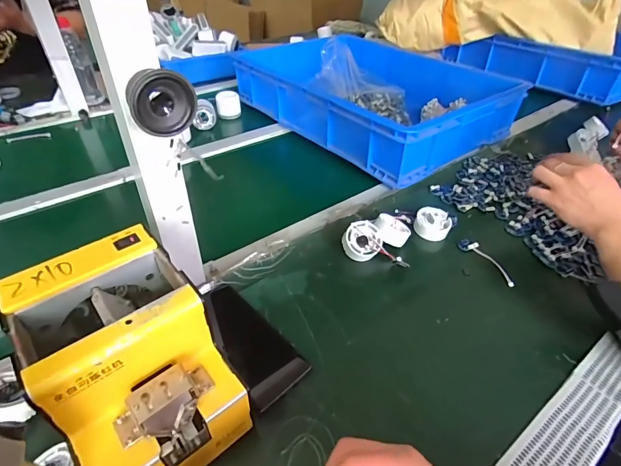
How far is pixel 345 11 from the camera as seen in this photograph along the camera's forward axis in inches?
91.09

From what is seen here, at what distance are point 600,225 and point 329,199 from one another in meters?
0.443

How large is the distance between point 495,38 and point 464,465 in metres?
1.213

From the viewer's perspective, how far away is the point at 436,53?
1328 millimetres

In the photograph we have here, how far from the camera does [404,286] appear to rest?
508mm

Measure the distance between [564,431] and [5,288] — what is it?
52.0cm

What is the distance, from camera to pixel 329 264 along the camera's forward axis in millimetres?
525

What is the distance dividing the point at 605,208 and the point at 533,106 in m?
0.863

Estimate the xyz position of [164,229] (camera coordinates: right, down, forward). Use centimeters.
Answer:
(-16.0, -0.4, 39.9)

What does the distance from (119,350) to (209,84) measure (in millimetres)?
1024

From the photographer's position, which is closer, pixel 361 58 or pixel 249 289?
pixel 249 289

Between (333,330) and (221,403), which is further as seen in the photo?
(333,330)

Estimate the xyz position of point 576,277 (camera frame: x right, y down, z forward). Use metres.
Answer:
(0.388, 0.065, 0.530)

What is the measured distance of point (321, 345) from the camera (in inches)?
16.83

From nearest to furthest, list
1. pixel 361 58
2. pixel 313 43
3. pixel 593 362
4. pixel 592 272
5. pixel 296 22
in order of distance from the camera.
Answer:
pixel 593 362, pixel 592 272, pixel 313 43, pixel 361 58, pixel 296 22

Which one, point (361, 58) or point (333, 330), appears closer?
point (333, 330)

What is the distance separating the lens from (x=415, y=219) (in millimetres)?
589

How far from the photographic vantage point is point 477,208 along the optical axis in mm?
641

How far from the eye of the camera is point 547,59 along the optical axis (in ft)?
3.430

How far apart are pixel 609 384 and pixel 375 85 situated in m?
0.781

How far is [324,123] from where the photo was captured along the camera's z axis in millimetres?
755

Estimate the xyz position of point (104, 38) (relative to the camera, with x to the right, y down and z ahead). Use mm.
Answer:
(-158, -149, 279)

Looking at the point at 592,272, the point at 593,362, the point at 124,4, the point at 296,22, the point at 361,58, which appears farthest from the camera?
the point at 296,22
